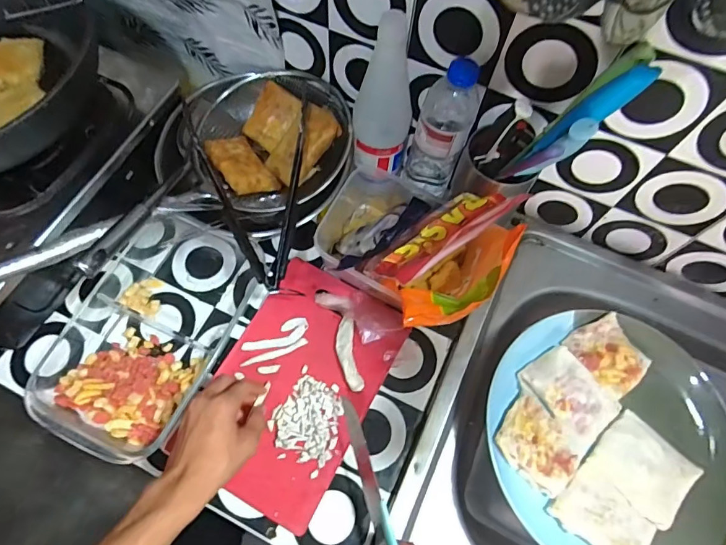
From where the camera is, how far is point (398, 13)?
16.77 inches

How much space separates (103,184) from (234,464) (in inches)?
14.24

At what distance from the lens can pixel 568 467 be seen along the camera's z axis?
0.446 m

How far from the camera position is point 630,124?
0.450 metres

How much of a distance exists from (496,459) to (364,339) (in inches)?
7.79

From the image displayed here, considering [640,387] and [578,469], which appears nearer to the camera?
[578,469]

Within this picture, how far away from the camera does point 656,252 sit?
57.7cm

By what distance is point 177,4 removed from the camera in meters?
0.590

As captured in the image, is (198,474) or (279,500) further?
(279,500)

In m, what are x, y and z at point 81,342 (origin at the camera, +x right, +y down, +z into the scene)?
(-0.357, 0.088, 0.545)

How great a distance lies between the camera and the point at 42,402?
1.596 feet

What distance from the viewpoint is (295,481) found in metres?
0.486

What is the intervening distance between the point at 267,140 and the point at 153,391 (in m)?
0.355

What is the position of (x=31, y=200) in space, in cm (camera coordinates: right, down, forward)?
(-37.8, -8.2, 48.9)

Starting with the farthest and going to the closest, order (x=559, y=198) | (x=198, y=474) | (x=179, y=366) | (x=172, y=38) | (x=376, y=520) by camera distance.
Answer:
(x=172, y=38), (x=559, y=198), (x=179, y=366), (x=376, y=520), (x=198, y=474)

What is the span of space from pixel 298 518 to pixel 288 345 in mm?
193

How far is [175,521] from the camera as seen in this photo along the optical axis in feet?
1.160

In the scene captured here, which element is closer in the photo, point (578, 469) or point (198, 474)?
point (198, 474)

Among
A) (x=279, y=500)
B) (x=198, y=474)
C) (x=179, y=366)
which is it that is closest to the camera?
(x=198, y=474)

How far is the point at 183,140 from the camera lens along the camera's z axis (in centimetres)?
58.5

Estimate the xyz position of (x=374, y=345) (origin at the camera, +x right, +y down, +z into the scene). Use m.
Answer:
(0.013, 0.092, 0.546)

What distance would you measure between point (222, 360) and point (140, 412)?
104 millimetres

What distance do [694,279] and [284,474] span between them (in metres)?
0.585
